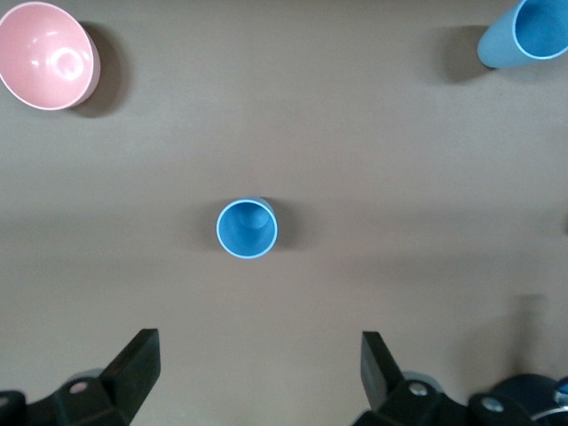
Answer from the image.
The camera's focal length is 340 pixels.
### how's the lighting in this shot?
it's fairly soft and a bit dim, with blurry shadows on the surface.

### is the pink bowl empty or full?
it's empty

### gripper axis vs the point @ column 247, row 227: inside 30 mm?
no

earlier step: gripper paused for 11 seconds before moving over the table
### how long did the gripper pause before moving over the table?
11 seconds

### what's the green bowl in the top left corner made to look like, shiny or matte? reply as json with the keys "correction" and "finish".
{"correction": "the bowl in the top left is pink, not green", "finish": "shiny"}

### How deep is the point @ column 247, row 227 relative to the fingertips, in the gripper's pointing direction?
391 mm

